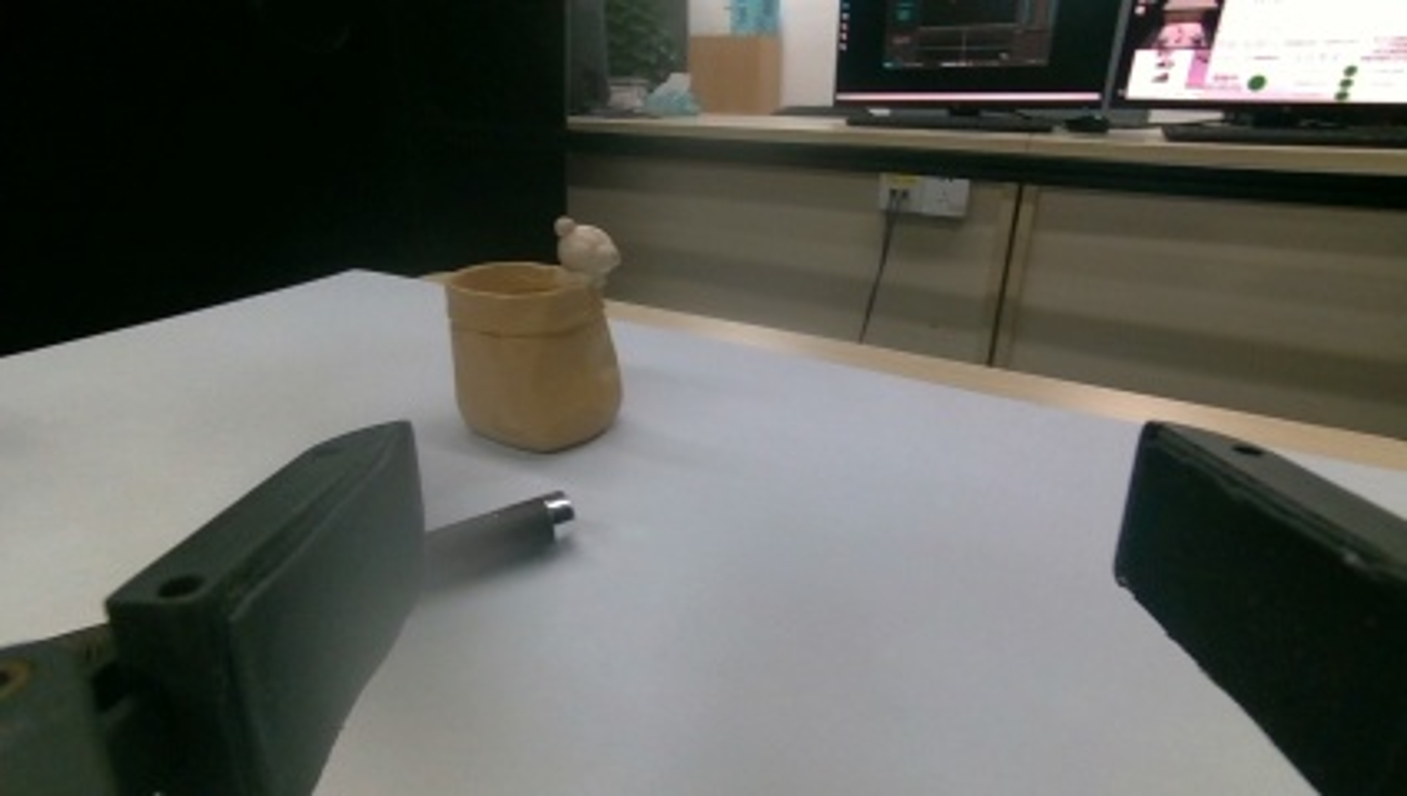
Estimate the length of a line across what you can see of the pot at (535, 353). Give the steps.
Physical size ≈ 7.6 cm
Edges: (453, 339), (613, 335)
Apparent size = sqrt((613 - 453)^2 + (339 - 335)^2) = 160 px
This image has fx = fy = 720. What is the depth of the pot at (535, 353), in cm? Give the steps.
Depth = focal length * physical size / apparent size = 720 * 7.6 / 160 = 34.2 cm
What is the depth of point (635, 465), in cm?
33.8
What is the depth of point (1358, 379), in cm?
119.5
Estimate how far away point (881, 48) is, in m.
1.717
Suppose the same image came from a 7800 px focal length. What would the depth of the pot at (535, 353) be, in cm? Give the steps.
Depth = focal length * physical size / apparent size = 7800 * 7.6 / 160 = 370.5 cm
